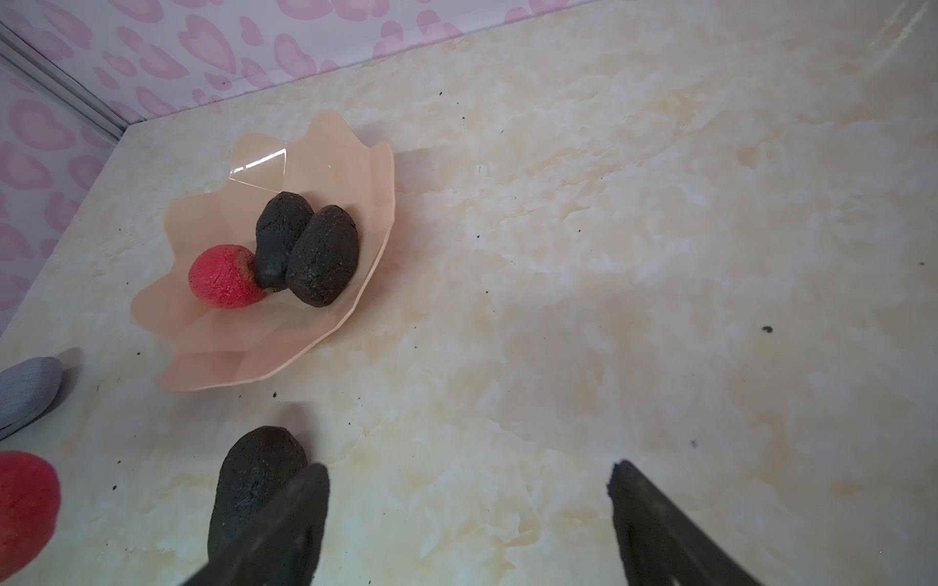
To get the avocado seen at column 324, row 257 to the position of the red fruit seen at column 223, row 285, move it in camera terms 0.090 m to the left, 0.022 m down and 0.009 m forward.
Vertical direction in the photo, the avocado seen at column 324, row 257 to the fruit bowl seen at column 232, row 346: down.
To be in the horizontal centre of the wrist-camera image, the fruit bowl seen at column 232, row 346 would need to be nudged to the right.
